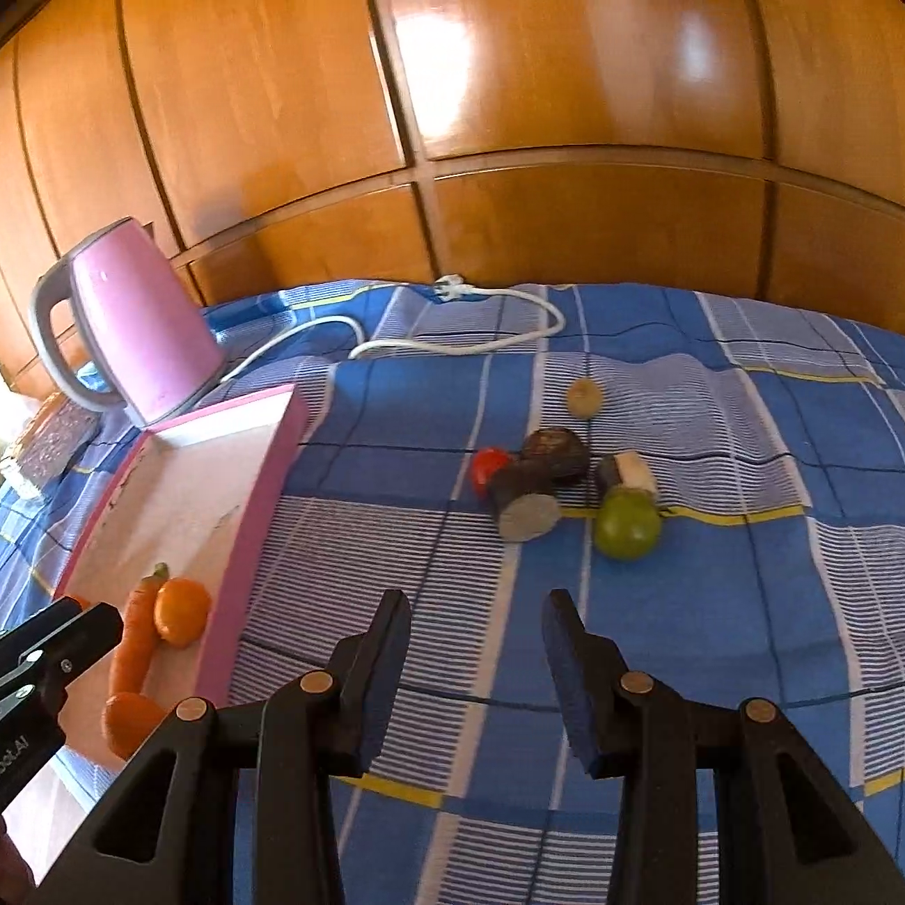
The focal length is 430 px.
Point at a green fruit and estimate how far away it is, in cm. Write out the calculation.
Position in the image: (625, 532)
Edge pixels: (621, 559), (635, 488)
Size in the image = √((635 - 621)² + (559 - 488)²) = 72 px
Physical size ≈ 3.4 cm
Distance = focal length · physical size / size in the image = 430 · 3.4 / 72 = 20.3 cm
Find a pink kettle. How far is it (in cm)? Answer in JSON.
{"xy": [154, 350], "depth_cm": 34.2}
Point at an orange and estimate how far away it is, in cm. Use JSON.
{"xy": [180, 601], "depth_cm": 18.5}
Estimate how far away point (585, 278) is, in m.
0.430
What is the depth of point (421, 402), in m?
0.316
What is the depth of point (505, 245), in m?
0.422
